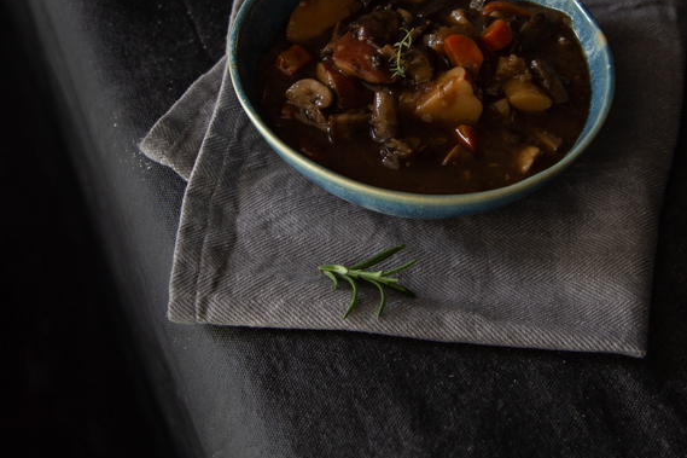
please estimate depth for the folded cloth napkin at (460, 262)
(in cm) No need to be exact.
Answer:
About 53 cm.
